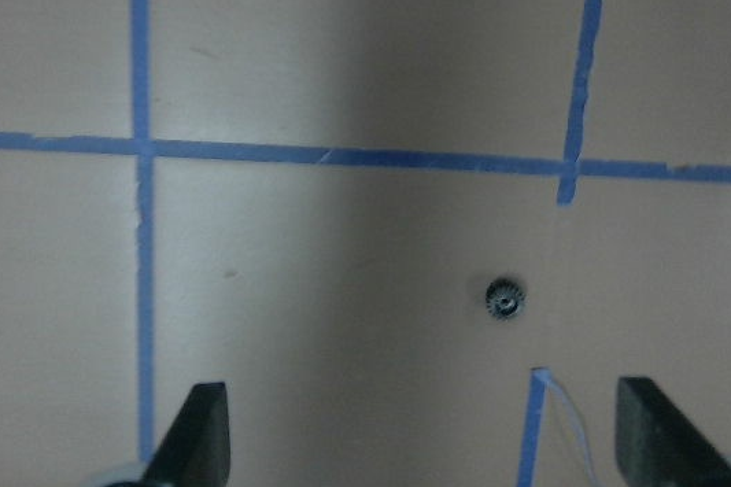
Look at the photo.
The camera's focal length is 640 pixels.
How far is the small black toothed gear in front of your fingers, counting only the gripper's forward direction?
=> 19.6 centimeters.
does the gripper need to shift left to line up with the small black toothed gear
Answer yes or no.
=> No.
